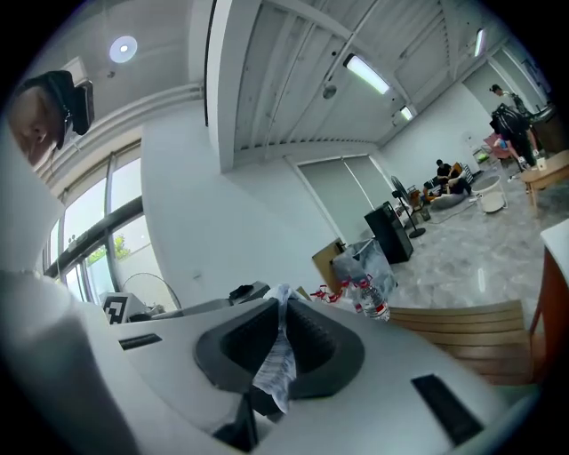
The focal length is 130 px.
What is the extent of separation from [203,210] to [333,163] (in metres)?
3.030

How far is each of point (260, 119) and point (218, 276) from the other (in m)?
2.069

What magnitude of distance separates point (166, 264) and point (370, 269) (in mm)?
2327

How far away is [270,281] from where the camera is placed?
1.540 m

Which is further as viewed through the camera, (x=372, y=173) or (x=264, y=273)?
(x=372, y=173)

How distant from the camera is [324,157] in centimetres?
271.7

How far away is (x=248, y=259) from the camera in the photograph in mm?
1536

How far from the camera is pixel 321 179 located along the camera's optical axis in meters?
2.630

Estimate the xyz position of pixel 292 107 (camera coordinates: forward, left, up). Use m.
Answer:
(1.503, -0.119, 1.780)

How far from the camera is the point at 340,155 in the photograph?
2.976m

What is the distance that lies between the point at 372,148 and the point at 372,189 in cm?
201.6

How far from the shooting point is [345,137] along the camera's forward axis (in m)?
2.822

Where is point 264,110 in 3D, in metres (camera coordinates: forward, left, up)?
(1.376, 0.259, 1.586)

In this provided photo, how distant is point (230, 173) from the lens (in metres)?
1.787

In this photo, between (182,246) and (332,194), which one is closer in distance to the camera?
(182,246)

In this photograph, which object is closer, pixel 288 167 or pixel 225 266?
pixel 225 266

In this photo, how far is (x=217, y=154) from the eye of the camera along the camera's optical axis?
1491 mm
